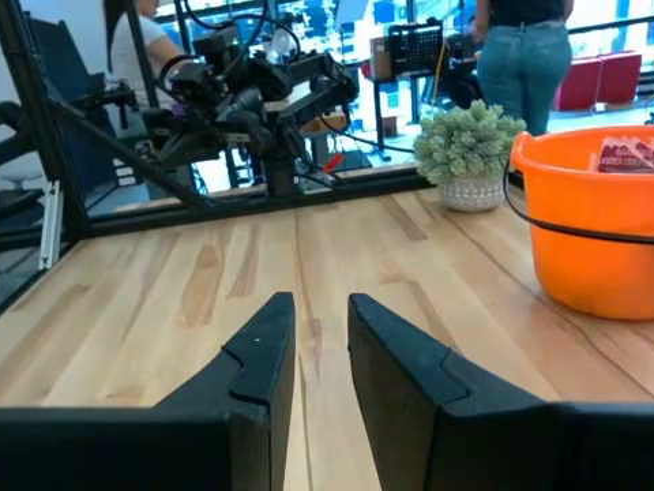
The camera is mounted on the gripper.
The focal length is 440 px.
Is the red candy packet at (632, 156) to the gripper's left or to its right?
right
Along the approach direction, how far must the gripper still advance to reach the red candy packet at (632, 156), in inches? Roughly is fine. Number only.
12
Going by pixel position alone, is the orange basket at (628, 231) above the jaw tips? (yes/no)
yes
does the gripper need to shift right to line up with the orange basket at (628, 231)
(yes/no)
yes
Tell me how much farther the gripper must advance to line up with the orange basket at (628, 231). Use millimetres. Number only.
194
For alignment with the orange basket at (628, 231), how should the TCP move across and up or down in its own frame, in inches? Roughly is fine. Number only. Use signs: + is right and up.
[9, -2]
